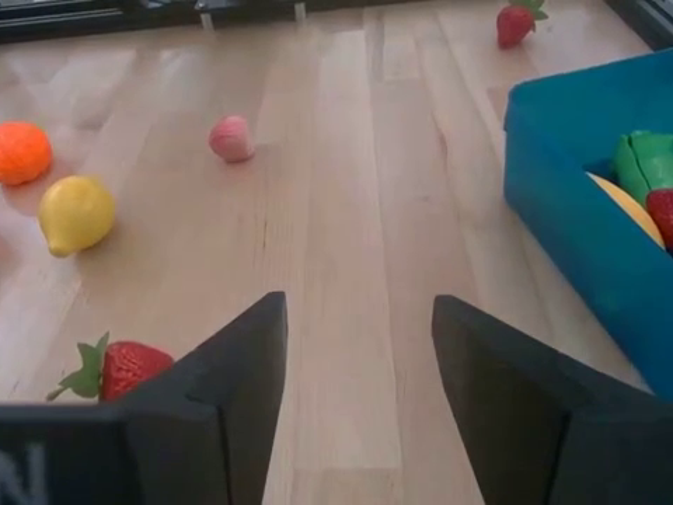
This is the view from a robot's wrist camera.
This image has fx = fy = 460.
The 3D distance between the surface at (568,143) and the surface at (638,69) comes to 5.4 centimetres.
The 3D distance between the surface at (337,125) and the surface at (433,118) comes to 7.6 centimetres.
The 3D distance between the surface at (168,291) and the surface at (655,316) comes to 24.4 centimetres.
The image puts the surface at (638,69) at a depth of 27.4 centimetres.
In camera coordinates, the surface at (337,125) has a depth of 36.6 centimetres.
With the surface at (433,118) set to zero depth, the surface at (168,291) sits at -9.2 centimetres.
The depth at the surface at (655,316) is 19.5 centimetres.
